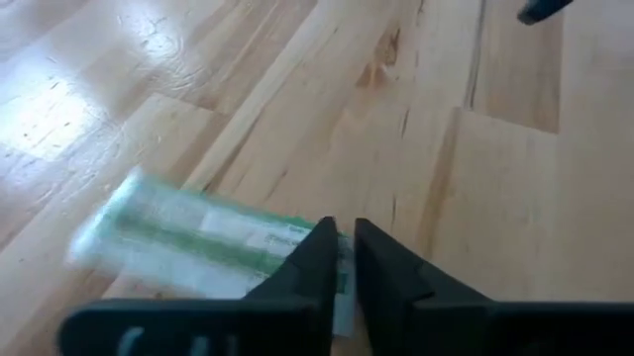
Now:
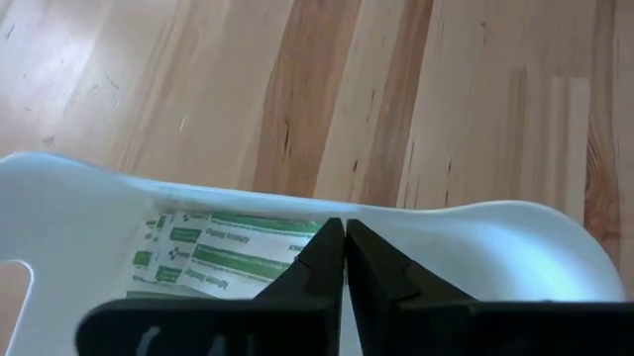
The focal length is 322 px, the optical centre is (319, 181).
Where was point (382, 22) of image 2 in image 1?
out of view
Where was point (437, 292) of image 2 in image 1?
on the gripper
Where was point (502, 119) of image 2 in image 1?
out of view
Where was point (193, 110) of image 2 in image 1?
out of view
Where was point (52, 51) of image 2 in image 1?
out of view
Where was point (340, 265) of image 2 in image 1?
on the gripper
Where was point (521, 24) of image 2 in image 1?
out of view
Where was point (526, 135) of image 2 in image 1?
out of view
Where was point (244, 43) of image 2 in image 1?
out of view
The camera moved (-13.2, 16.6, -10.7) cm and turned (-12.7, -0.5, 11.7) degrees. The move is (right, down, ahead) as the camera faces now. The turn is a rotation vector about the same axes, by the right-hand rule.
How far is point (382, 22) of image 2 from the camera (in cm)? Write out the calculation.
In image 1: out of view, so can't triangulate
Depth by eye ≈ 19.7 cm
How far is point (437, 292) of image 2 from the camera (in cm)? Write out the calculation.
In image 1: it moves with the camera, so can't triangulate
Depth by eye ≈ 6.1 cm
